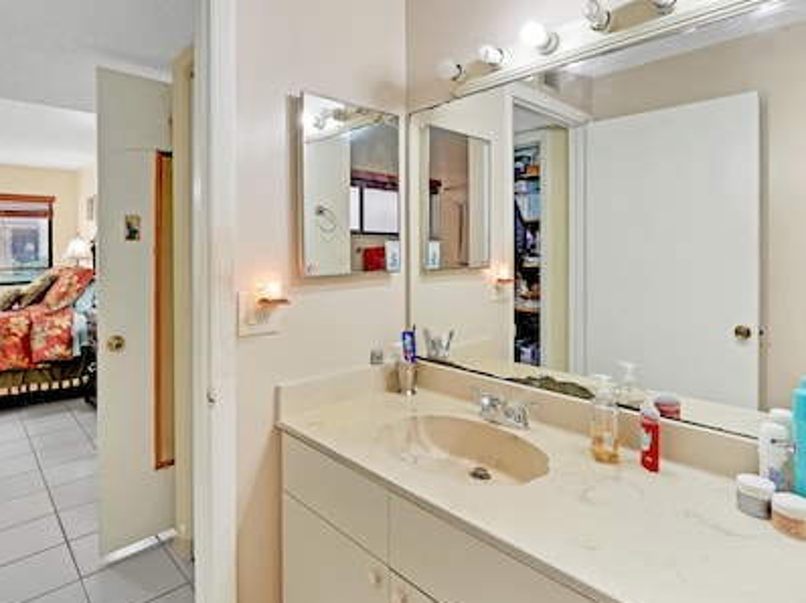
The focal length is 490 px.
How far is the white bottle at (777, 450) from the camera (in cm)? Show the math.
Edge pixels: (777, 421), (777, 491)
Real size ≈ 14.2 cm
Size in the image = 491 - 421 = 70 px
Depth = focal length × real size / size in the image = 490 × 14.2 / 70 = 99.4 cm
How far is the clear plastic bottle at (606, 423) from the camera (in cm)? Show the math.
Edge pixels: (603, 392), (605, 463)
Real size ≈ 17.5 cm
Size in the image = √((605 - 603)² + (463 - 392)²) = 71 px
Depth = focal length × real size / size in the image = 490 × 17.5 / 71 = 120.8 cm
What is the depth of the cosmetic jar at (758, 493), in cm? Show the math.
Edge pixels: (755, 474), (755, 518)
Real size ≈ 8.5 cm
Size in the image = 518 - 474 = 44 px
Depth = focal length × real size / size in the image = 490 × 8.5 / 44 = 94.7 cm
